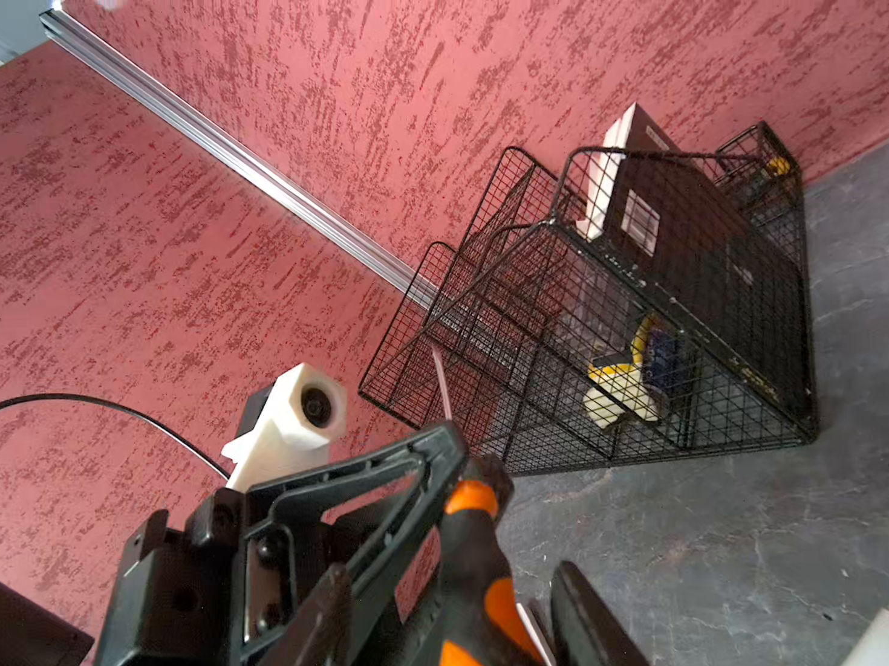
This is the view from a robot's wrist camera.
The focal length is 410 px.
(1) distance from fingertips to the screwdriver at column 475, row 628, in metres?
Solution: 0.012 m
